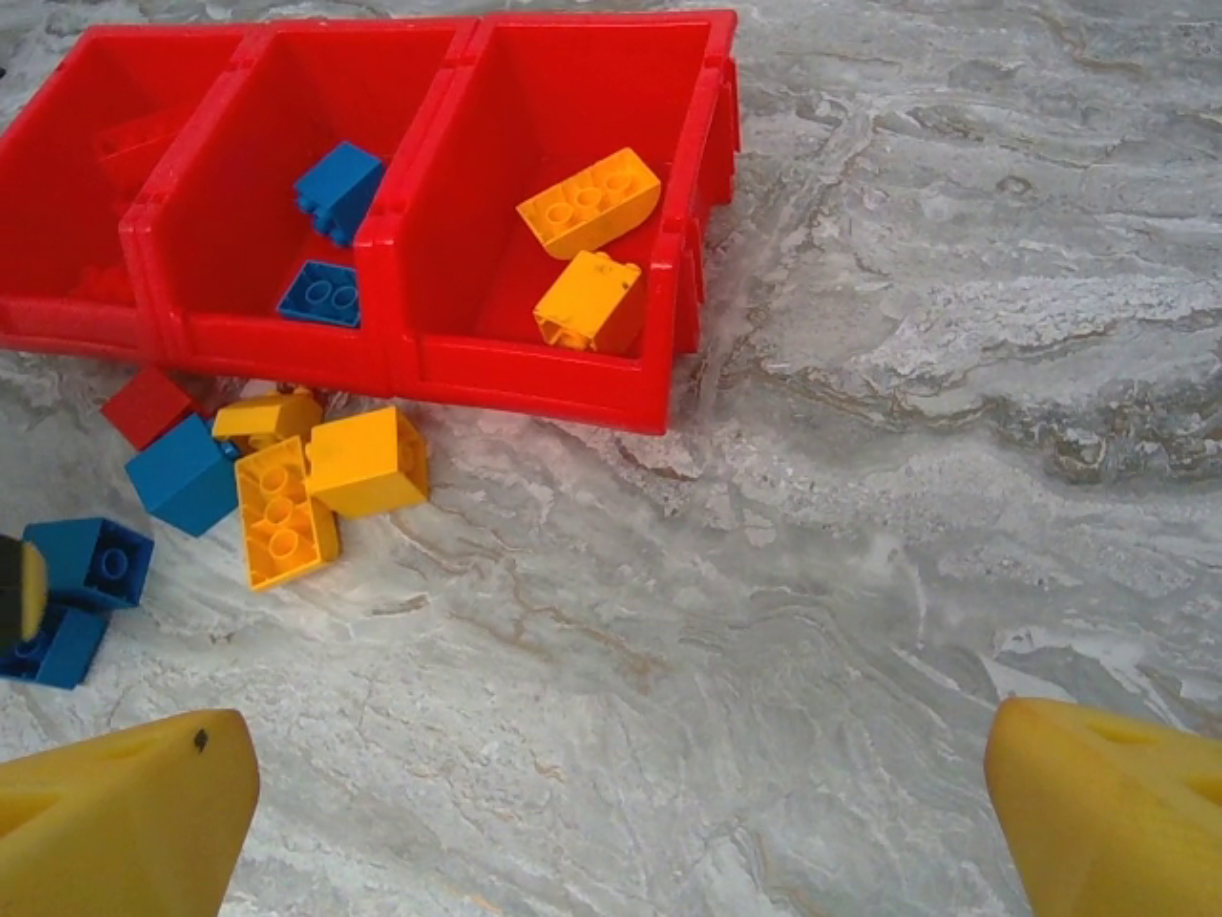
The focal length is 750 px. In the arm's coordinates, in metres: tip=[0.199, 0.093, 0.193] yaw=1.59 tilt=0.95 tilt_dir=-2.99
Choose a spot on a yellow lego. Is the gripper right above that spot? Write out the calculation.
Yellow lego: at (613, 195)
Where the gripper would land: (723, 816)
Offset right in the image ≈ -0.027 m
Offset up in the image ≈ 0.264 m
Image right, in the arm's axes = (cos(yaw), sin(yaw)) = (cos(1.59), sin(1.59)) = (-0.019, 1.000)
Image up, in the arm's axes = (-sin(yaw), cos(yaw)) = (-1.000, -0.019)
Move = offset right × image right + offset up × image up = -0.027 × (-0.019, 1.000) + 0.264 × (-1.000, -0.019) = (-0.263, -0.032) m
Goal = tip + move = (0.199, 0.093) + (-0.263, -0.032) = (-0.064, 0.061) m
Distance to move = √((-0.263)² + (-0.032)²) = 0.265 m
Lined up (within 0.02 m)? 0.265 ≥ 0.02, so no
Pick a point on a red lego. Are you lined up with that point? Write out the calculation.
Red lego: at (149, 405)
Where the gripper would land: (723, 816)
Offset right in the image ≈ -0.246 m
Offset up in the image ≈ 0.174 m
Image right, in the arm's axes = (cos(yaw), sin(yaw)) = (cos(1.59), sin(1.59)) = (-0.019, 1.000)
Image up, in the arm's axes = (-sin(yaw), cos(yaw)) = (-1.000, -0.019)
Move = offset right × image right + offset up × image up = -0.246 × (-0.019, 1.000) + 0.174 × (-1.000, -0.019) = (-0.169, -0.249) m
Goal = tip + move = (0.199, 0.093) + (-0.169, -0.249) = (0.030, -0.156) m
Distance to move = √((-0.169)² + (-0.249)²) = 0.301 m
Lined up (within 0.02 m)? 0.301 ≥ 0.02, so no
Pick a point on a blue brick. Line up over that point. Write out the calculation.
Blue brick: at (100, 558)
Where the gripper would land: (723, 816)
Offset right in the image ≈ -0.253 m
Offset up in the image ≈ 0.103 m
Image right, in the arm's axes = (cos(yaw), sin(yaw)) = (cos(1.59), sin(1.59)) = (-0.019, 1.000)
Image up, in the arm's axes = (-sin(yaw), cos(yaw)) = (-1.000, -0.019)
Move = offset right × image right + offset up × image up = -0.253 × (-0.019, 1.000) + 0.103 × (-1.000, -0.019) = (-0.098, -0.255) m
Goal = tip + move = (0.199, 0.093) + (-0.098, -0.255) = (0.101, -0.162) m
Distance to move = √((-0.098)² + (-0.255)²) = 0.273 m
Lined up before the move (within 0.02 m)? 0.273 ≥ 0.02, so no
